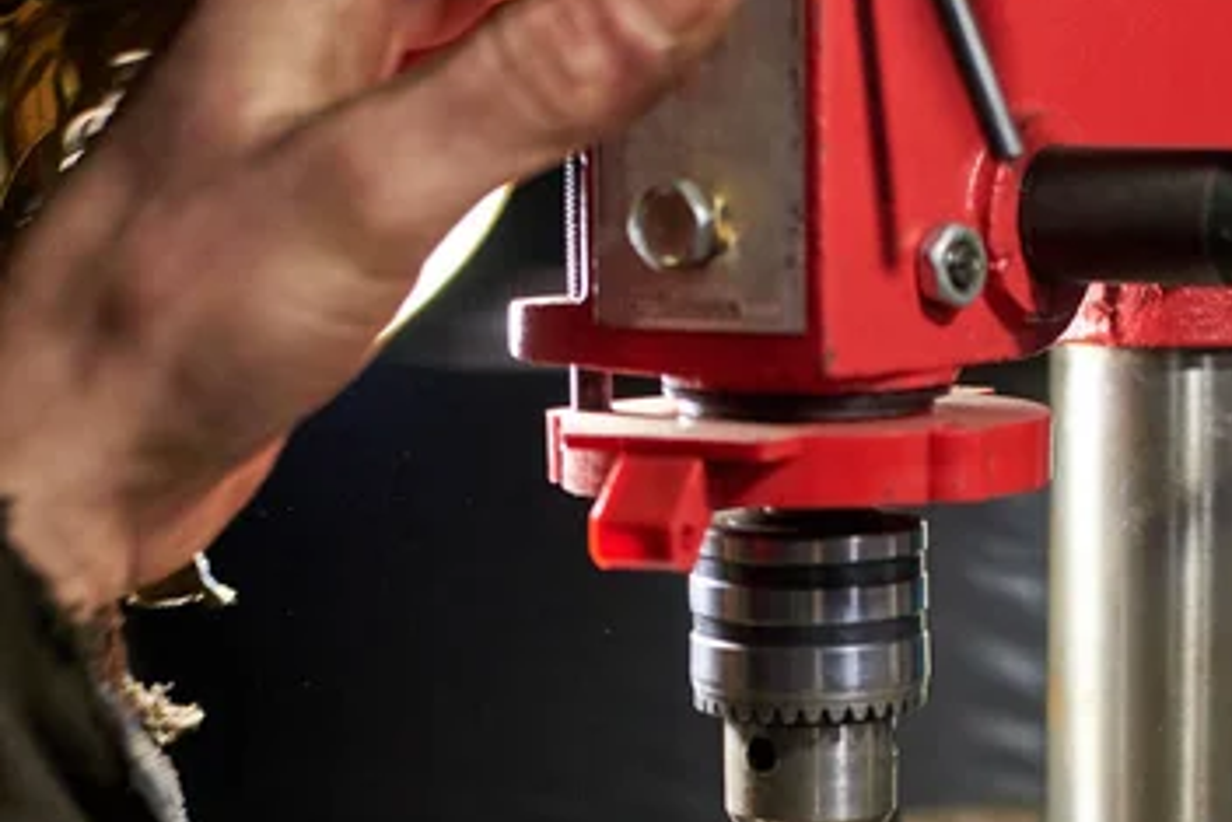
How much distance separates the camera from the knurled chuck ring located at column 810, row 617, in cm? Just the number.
89.2
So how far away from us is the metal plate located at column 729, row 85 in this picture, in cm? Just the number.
86.3
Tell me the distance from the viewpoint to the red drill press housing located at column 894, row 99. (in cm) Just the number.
87.0
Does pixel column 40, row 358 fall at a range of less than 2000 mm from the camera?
Yes.
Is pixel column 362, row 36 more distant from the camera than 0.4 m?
Yes.
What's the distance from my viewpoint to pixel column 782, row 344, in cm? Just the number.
86.9
